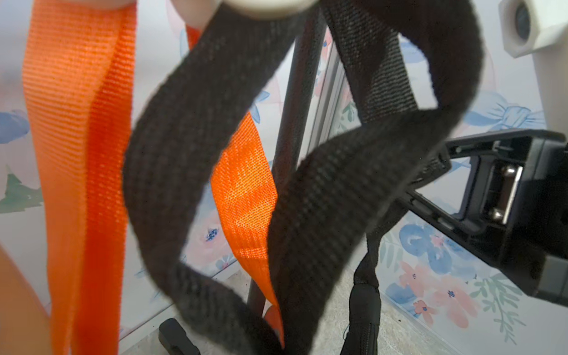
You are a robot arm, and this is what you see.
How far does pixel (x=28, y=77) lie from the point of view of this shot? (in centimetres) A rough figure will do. 9 centimeters
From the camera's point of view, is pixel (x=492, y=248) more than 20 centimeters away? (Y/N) N
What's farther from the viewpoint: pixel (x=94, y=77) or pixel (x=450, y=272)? pixel (x=450, y=272)
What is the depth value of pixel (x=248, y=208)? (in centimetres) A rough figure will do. 17 centimeters
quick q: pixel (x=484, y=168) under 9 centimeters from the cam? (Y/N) N
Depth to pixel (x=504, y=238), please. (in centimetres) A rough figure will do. 15 centimeters
